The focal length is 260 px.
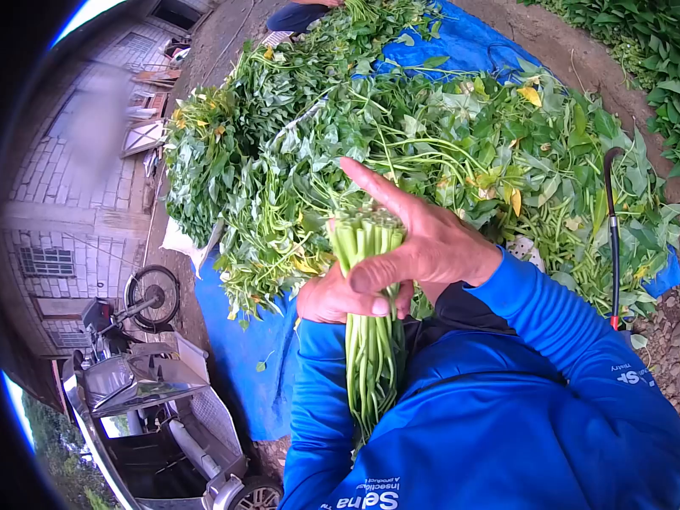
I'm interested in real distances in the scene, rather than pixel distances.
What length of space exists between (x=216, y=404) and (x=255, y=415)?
0.886 feet

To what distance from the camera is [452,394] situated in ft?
0.923

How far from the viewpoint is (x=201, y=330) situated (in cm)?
168.2

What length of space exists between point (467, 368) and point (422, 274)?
208 mm

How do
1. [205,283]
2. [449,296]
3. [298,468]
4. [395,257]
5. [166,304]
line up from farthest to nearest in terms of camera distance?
[166,304]
[205,283]
[449,296]
[298,468]
[395,257]

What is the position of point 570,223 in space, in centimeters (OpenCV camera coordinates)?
(58.1, -9.0, 47.3)

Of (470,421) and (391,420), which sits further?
(391,420)

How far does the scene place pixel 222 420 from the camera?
1271mm

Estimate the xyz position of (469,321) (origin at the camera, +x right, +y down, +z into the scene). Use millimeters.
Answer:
(218, 115, 399)

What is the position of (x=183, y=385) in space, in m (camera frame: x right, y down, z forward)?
(-1.013, 0.765, 1.258)

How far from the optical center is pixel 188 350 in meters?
1.379

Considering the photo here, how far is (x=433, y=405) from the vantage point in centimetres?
28.6

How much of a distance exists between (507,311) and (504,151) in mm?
538

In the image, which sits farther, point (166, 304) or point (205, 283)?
point (166, 304)

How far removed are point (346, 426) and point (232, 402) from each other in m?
1.499

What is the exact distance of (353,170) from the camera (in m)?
0.270

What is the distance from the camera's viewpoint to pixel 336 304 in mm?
276

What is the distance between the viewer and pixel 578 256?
0.477 metres

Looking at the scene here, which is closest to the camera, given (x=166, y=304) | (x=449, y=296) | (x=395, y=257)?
(x=395, y=257)

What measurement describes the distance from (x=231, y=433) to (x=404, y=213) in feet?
5.481

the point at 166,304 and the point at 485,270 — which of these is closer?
the point at 485,270

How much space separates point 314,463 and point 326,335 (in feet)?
0.595

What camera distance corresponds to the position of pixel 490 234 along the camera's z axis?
0.627m
